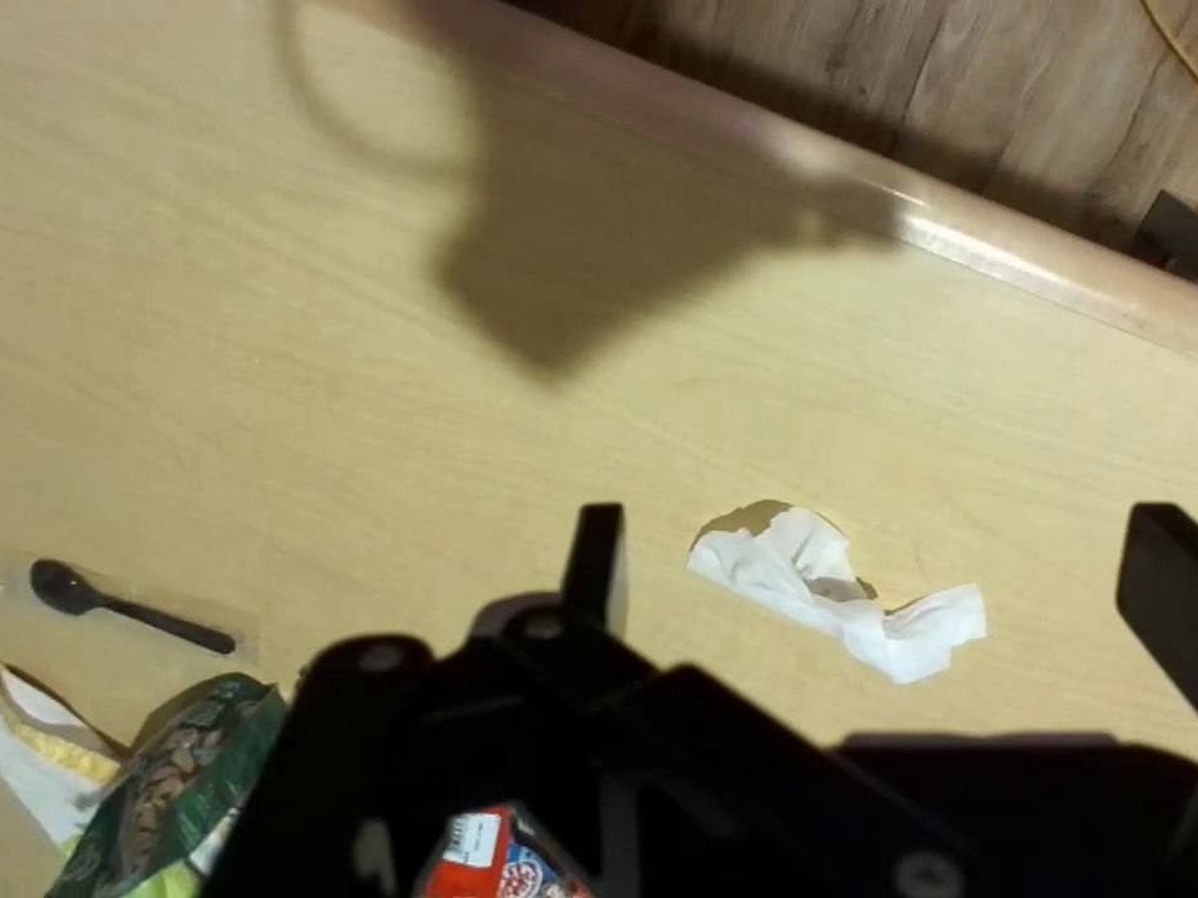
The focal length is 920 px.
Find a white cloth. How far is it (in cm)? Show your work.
Position in the image: (844, 615)
Edge pixels: (709, 531), (960, 645)
Size in pixels = sqrt((960 - 709)^2 + (645 - 531)^2) = 276 px
Physical size ≈ 14.7 cm
Distance from the camera = focal length * physical size / size in pixels = 920 * 14.7 / 276 = 49.0 cm
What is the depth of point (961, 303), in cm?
41.0
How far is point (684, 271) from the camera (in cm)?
42.4
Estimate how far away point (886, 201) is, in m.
0.396
